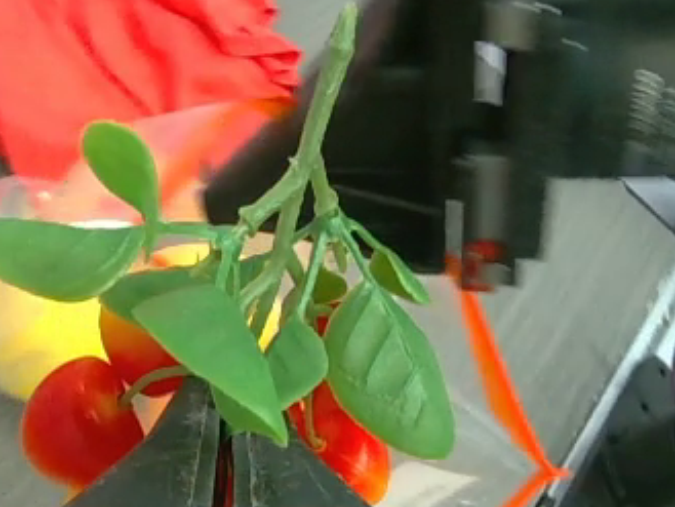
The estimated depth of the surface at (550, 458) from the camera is 541 mm.
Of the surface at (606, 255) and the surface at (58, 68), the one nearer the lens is the surface at (58, 68).
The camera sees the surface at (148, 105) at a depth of 516 mm.
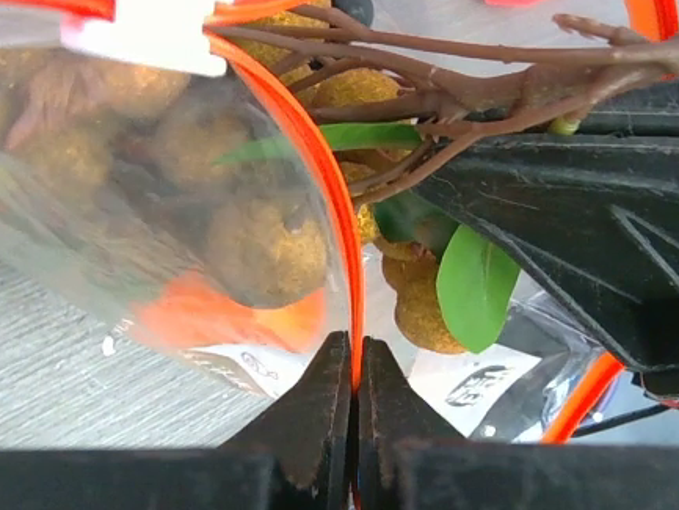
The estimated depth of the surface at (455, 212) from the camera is 124 mm.
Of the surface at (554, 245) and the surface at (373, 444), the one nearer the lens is the surface at (373, 444).
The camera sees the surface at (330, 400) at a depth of 99 mm.
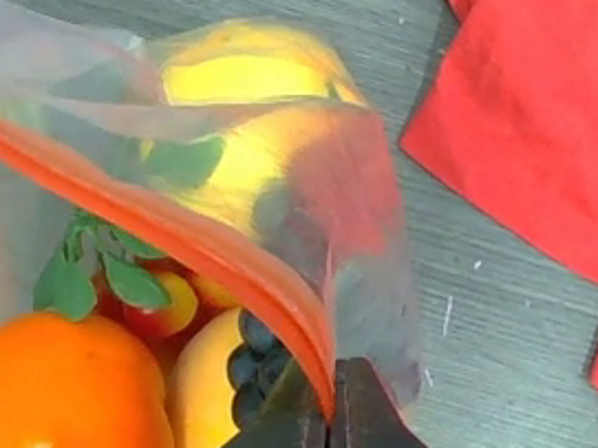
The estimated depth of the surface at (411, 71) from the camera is 367 mm.
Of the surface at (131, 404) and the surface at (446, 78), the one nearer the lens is the surface at (131, 404).
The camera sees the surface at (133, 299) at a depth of 278 mm.
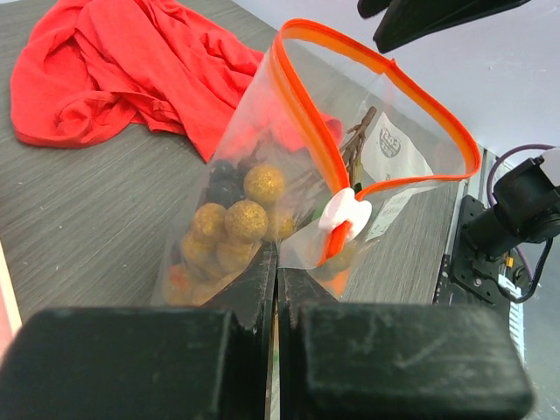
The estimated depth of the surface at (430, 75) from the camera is 692 mm.
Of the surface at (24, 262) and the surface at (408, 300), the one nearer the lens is the surface at (24, 262).
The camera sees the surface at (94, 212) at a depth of 338 mm.
